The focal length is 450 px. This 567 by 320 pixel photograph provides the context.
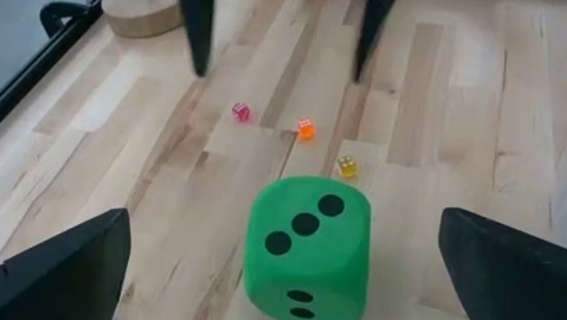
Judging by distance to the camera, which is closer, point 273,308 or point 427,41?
point 273,308

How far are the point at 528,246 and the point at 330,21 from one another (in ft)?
1.686

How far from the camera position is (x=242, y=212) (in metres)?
0.397

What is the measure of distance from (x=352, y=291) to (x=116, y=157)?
0.292 m

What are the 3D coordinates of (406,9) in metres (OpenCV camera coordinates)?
(0.150, -0.186, 0.561)

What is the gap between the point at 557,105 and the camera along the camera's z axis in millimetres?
435

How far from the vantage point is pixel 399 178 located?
40.1 centimetres

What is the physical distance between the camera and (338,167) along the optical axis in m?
0.415

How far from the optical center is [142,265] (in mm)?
374

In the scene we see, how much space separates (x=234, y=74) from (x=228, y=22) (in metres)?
0.111

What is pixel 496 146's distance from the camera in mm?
412

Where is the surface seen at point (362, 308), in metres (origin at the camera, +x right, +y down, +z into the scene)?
(0.049, 0.094, 0.295)

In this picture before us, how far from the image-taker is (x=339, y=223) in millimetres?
289

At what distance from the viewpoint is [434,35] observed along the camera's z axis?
20.56 inches

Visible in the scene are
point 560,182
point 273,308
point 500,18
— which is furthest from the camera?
point 500,18

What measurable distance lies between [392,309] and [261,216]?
0.119m

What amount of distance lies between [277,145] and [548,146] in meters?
0.238

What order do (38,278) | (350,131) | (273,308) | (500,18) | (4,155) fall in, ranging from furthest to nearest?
(500,18), (4,155), (350,131), (273,308), (38,278)

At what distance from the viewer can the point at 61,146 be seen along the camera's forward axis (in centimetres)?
47.8

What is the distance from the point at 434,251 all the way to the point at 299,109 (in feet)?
0.641

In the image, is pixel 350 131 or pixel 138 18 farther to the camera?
pixel 138 18

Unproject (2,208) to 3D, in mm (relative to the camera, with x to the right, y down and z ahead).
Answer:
(-284, 49, 432)

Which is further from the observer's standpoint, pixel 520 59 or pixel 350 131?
pixel 520 59
